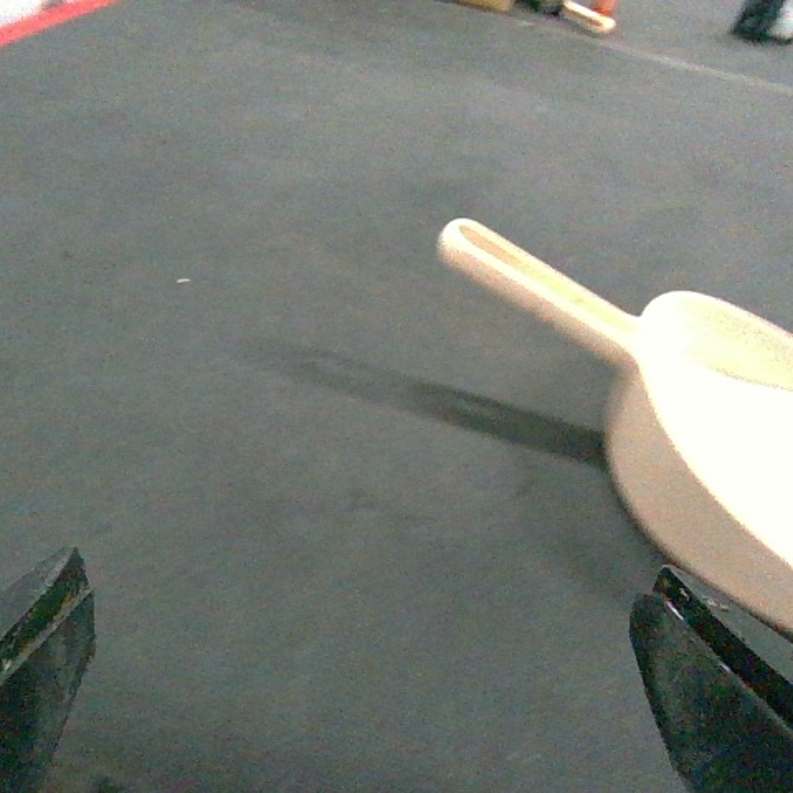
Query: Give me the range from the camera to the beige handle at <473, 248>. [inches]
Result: 13.8in, roughly.
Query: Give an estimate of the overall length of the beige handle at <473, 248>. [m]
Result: Looks like 0.118m.
